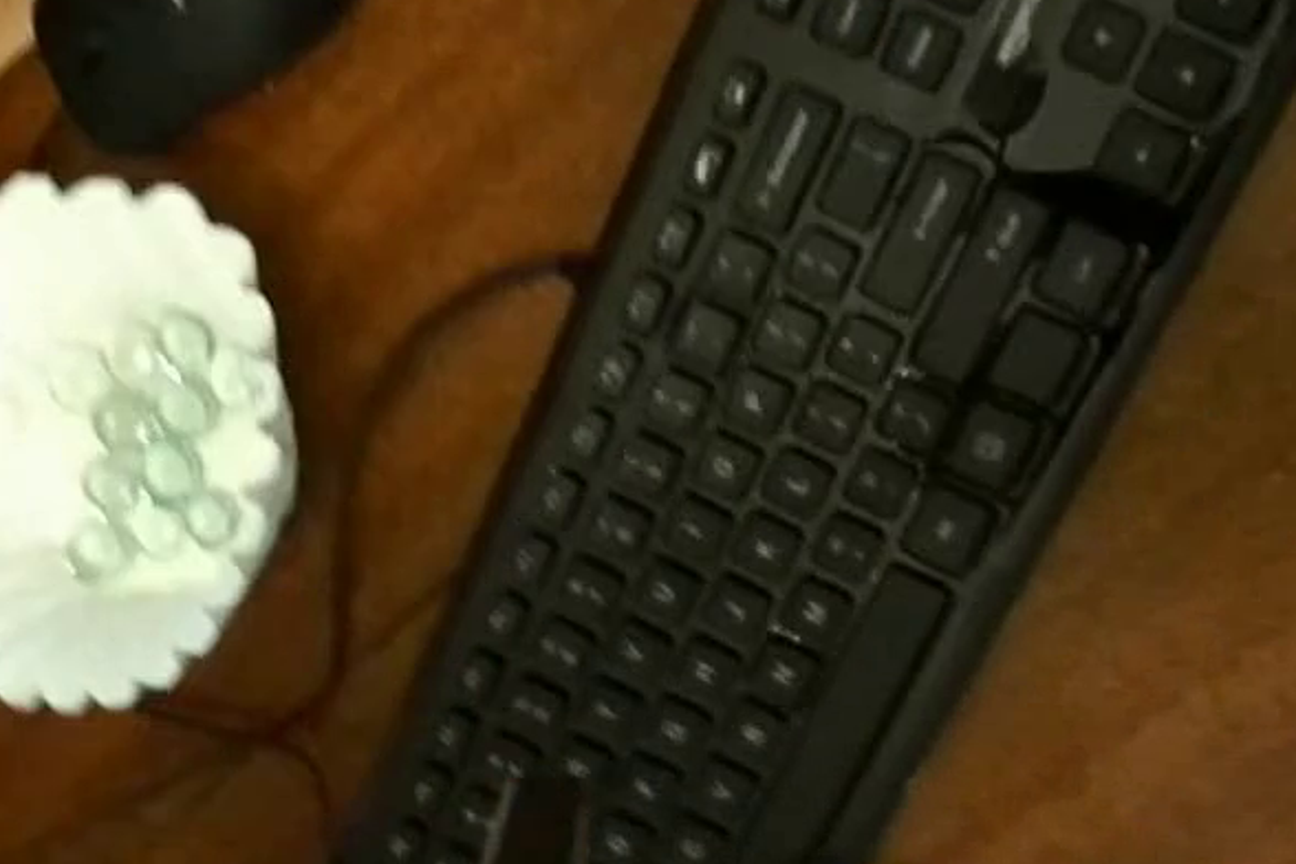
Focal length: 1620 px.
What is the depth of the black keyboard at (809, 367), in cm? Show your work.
Physical size ≈ 13.5 cm
Edges: (604, 257), (1066, 505)
Size in pixels = √((1066 - 604)² + (505 - 257)²) = 524 px
Distance = focal length · physical size / size in pixels = 1620 · 13.5 / 524 = 41.7 cm
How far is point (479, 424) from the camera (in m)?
0.46
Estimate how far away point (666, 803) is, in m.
0.45
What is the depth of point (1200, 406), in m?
0.40
